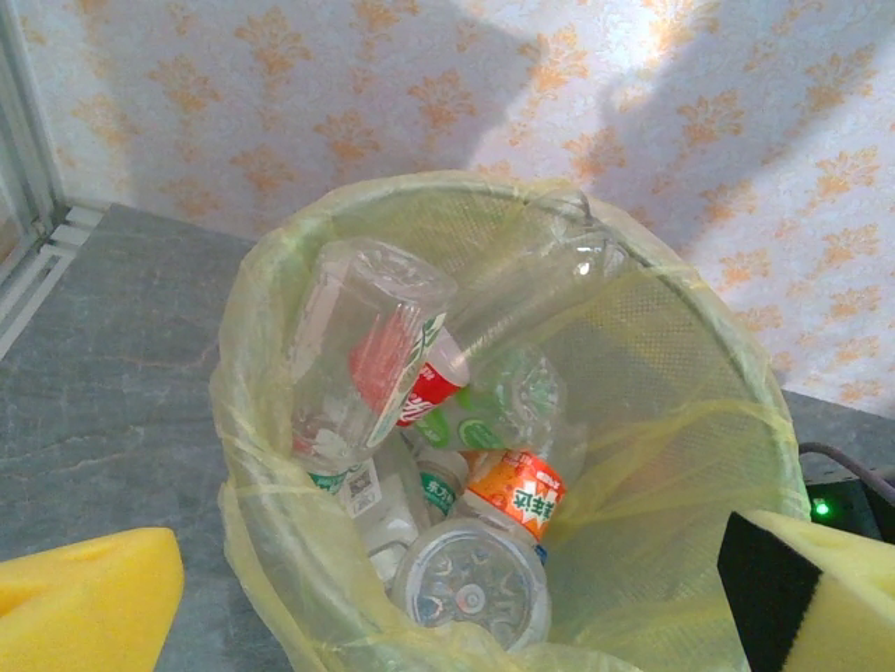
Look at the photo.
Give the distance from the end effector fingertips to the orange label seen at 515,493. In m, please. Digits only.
0.267
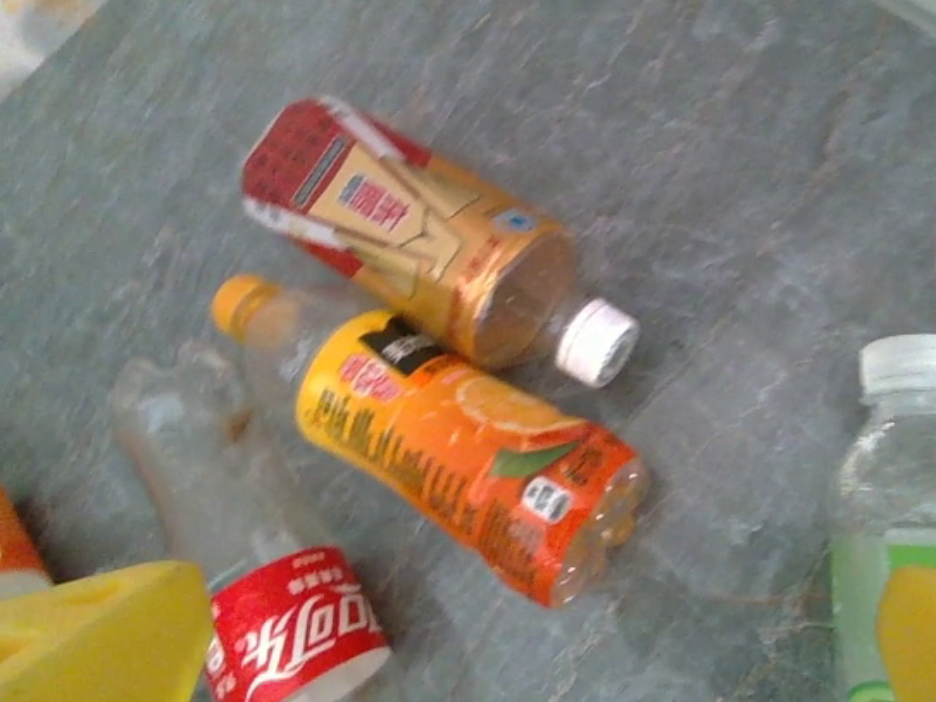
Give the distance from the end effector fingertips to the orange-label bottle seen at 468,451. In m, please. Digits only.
0.136
